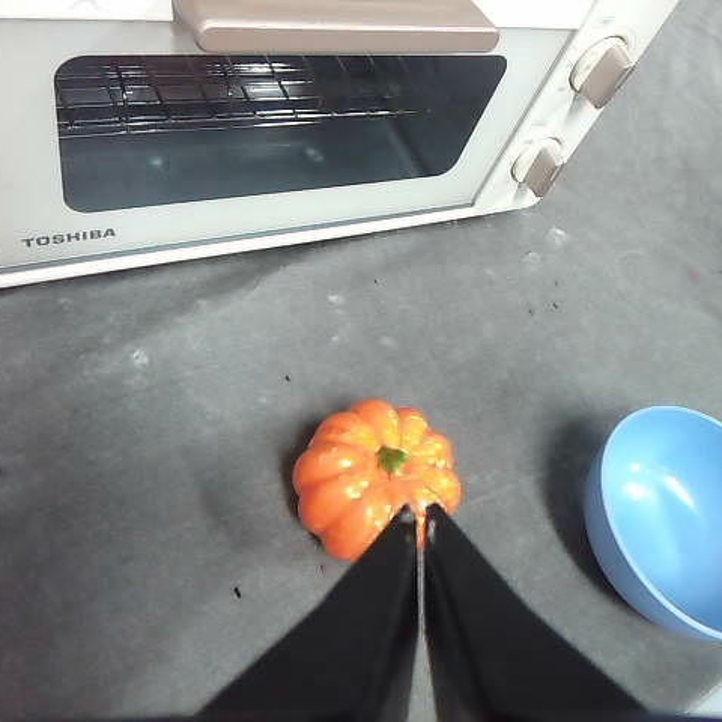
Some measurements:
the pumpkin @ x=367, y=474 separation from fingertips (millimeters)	213
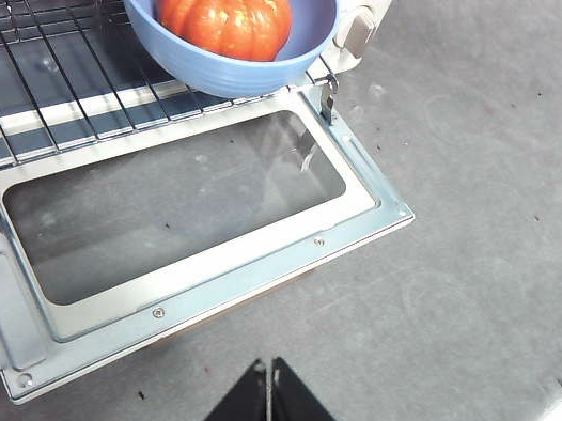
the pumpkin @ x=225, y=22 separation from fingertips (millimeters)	240
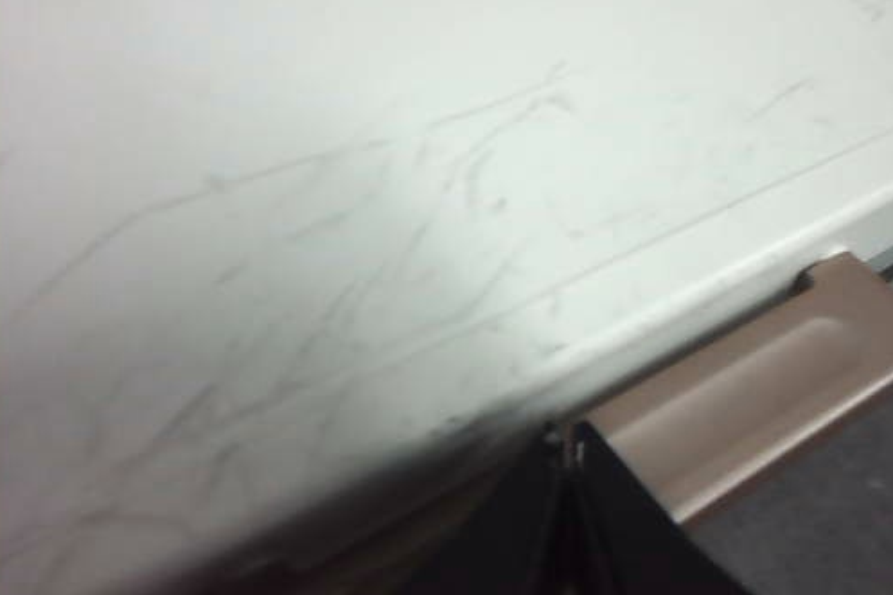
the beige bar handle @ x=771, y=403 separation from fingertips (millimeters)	38
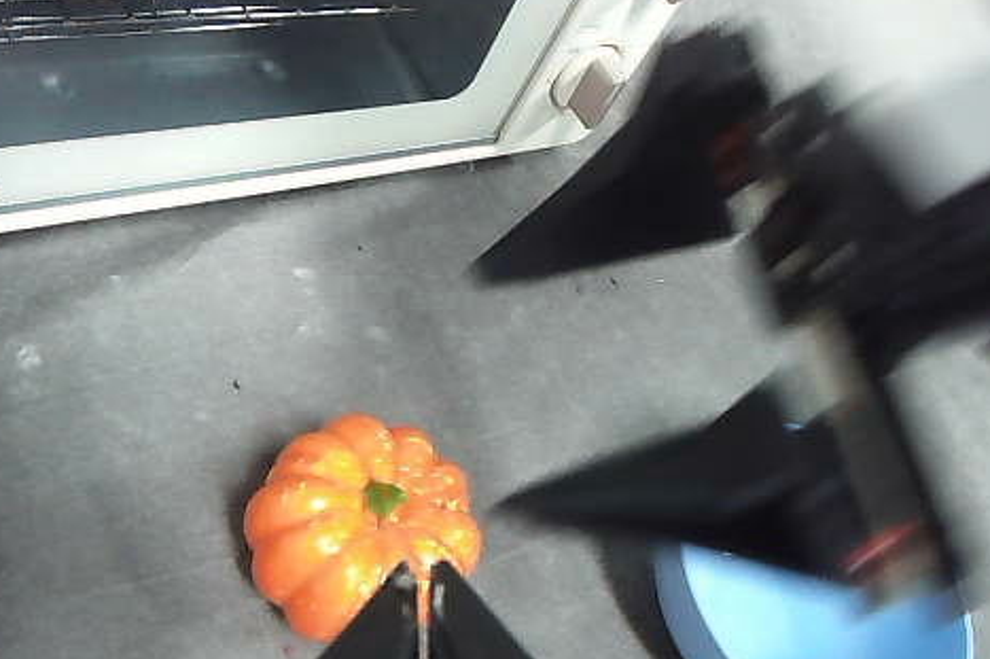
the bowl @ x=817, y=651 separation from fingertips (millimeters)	355
